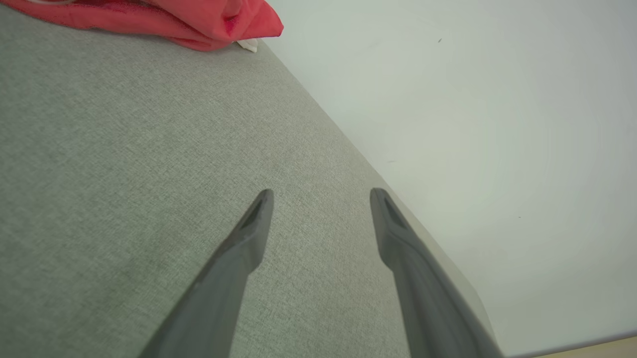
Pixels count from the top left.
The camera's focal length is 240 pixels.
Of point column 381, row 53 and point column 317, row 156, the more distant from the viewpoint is point column 381, row 53.
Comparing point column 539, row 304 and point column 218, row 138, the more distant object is point column 539, row 304.
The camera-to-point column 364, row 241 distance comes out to 29 centimetres.
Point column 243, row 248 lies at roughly 8 centimetres from the camera.
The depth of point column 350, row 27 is 52 centimetres.
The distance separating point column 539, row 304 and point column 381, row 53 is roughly 104 centimetres.
